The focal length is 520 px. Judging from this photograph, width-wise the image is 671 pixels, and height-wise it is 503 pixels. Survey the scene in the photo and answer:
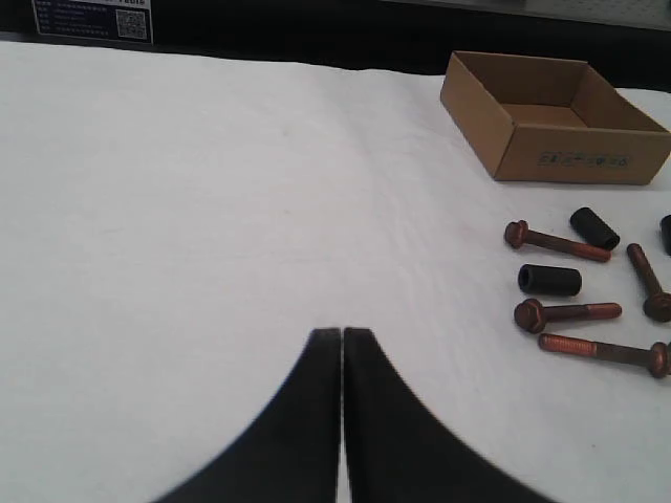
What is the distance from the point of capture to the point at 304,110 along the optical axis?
1.585 ft

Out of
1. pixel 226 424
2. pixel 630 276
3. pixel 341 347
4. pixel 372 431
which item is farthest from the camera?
pixel 630 276

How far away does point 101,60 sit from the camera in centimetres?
50.6

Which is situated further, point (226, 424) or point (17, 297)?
point (17, 297)

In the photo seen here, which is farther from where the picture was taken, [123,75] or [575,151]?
[123,75]

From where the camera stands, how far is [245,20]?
0.58 meters

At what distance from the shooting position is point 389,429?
76 mm

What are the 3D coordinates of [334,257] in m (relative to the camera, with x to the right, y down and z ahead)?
(-0.001, 0.019, 0.342)

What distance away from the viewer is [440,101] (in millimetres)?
539

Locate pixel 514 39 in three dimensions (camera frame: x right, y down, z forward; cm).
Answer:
(21.7, -23.2, 63.6)

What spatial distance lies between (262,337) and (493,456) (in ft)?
0.44

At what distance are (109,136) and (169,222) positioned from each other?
4.45 inches

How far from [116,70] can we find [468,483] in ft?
1.70

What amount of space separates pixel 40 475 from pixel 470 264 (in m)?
0.27

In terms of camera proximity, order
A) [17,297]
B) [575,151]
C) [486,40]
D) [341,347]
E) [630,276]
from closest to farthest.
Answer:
1. [341,347]
2. [17,297]
3. [630,276]
4. [575,151]
5. [486,40]

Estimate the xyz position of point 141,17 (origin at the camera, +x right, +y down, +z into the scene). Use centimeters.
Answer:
(-20.5, -22.3, 55.0)

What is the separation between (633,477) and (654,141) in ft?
0.94

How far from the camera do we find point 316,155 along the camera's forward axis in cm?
42.8

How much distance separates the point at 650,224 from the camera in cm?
41.7

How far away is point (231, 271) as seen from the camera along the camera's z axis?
326 millimetres

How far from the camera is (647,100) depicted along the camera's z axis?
2.015 ft

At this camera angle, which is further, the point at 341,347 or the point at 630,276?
the point at 630,276

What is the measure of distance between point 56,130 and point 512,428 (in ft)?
1.26
